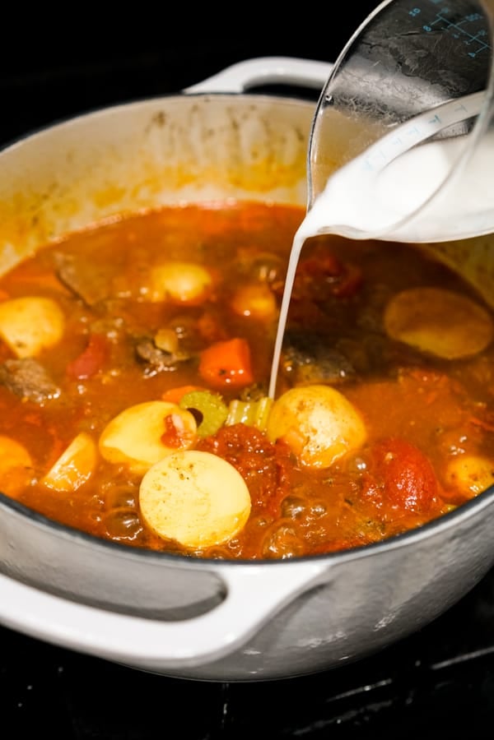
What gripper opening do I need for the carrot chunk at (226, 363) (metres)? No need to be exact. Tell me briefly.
The carrot chunk at (226, 363) is roughly 0.02 metres across.
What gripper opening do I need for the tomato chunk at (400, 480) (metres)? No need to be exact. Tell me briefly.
The tomato chunk at (400, 480) is roughly 0.03 metres across.
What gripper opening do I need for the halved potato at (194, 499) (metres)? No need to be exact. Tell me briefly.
The halved potato at (194, 499) is roughly 0.04 metres across.
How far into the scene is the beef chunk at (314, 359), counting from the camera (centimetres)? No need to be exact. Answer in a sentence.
The beef chunk at (314, 359) is at a depth of 60 centimetres.
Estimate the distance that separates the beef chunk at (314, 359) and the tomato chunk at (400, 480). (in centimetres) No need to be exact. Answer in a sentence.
Taking depth into account, the beef chunk at (314, 359) and the tomato chunk at (400, 480) are 9 centimetres apart.
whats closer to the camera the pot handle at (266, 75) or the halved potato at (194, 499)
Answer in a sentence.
Comparing the pot handle at (266, 75) with the halved potato at (194, 499), the nearer to the camera is the halved potato.
